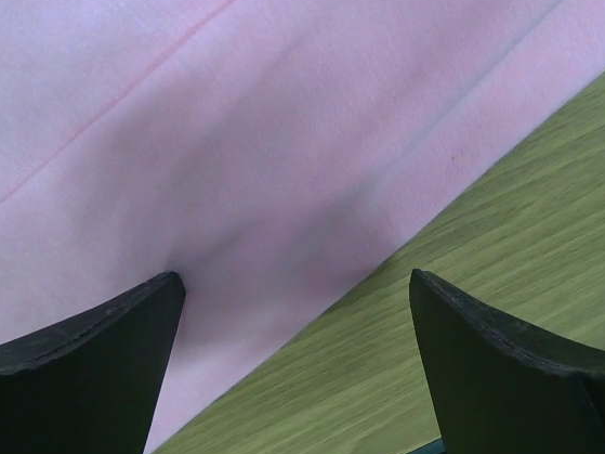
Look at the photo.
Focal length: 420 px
Operator: Roughly how much farther back than the point at 165,362 is the point at 527,209, in inches?
Robot: 1.1 inches.
Operator: From the camera's point of view, which is nearer: the point at 313,261 or the point at 455,79?
Robot: The point at 455,79.
Operator: Farther one, the point at 10,158 or the point at 364,374?
Robot: The point at 364,374.
Operator: Distance of the point at 251,364 from the lens, in inches?
Robot: 6.9 inches.
